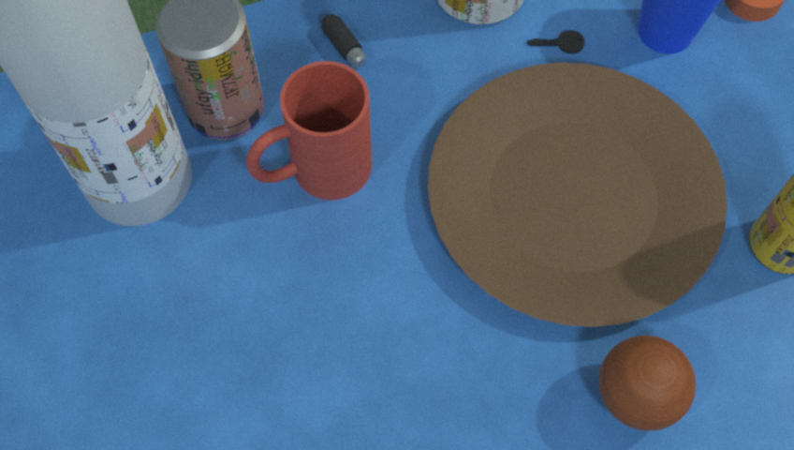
From where the picture was taken, the point at column 42, row 139 is about 78.9 cm away.
In camera coordinates, the mug near column 322, row 111 has a depth of 75.8 cm.
Seen from the camera, the can near column 212, row 65 lies at a depth of 69.1 cm.
The distance between the camera and the ball near column 647, row 382 comes out to 63.3 cm.
The estimated depth of the point at column 463, row 7 from the camera is 82.0 cm.
From where the picture was taken, the point at column 0, row 443 is about 67.8 cm away.
